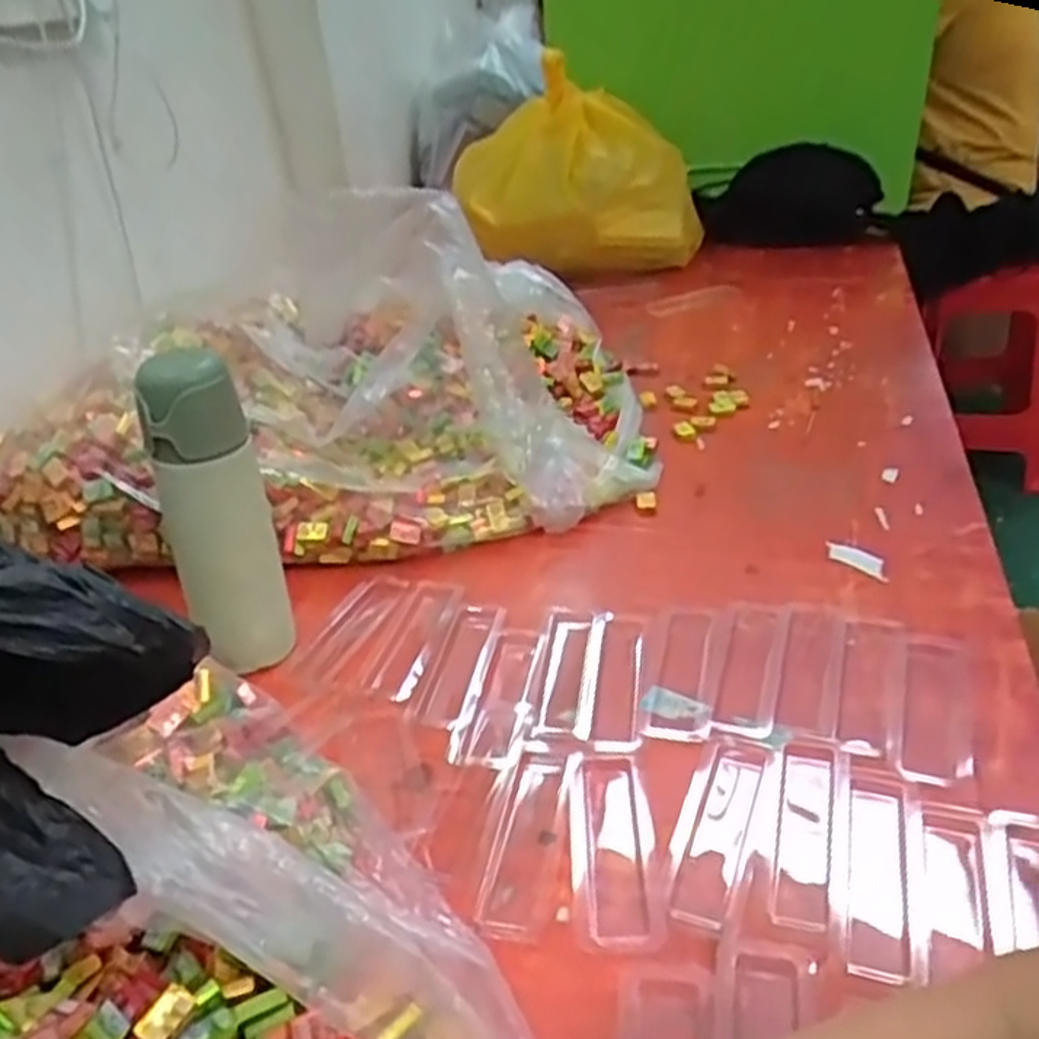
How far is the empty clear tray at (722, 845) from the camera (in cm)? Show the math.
Edge pixels: (739, 742), (685, 924)
Real size ~ 10.9 cm
Size in pixels = sqrt((739 - 685)**2 + (924 - 742)**2) = 190 px
Focal length ~ 940 px
Distance from the camera = focal length * real size / size in pixels = 940 * 10.9 / 190 = 53.9 cm
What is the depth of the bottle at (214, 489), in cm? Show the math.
Edge pixels: (175, 349), (251, 673)
Real size ~ 23.4 cm
Size in pixels = sqrt((251 - 175)**2 + (673 - 349)**2) = 333 px
Distance from the camera = focal length * real size / size in pixels = 940 * 23.4 / 333 = 66.1 cm
